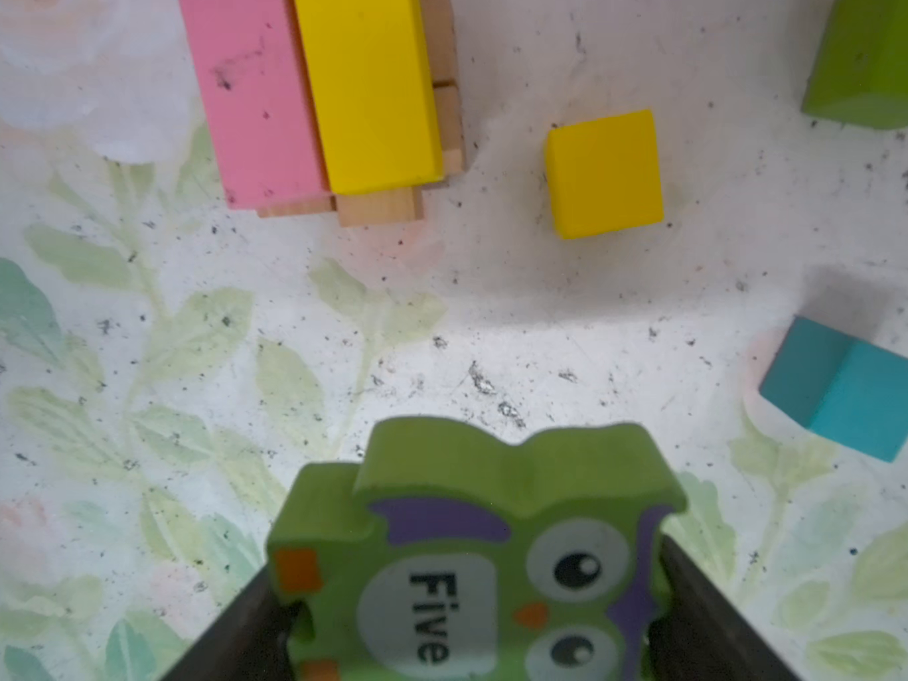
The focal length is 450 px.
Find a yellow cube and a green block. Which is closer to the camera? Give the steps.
Yellow cube: at (604, 154), depth ≈ 12.8 cm
Green block: at (466, 557), depth ≈ 7.4 cm
Depths: 7.4 < 12.8
Closer: green block
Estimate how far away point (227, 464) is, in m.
0.190
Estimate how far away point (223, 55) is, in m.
0.116
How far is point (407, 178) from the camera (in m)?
0.119
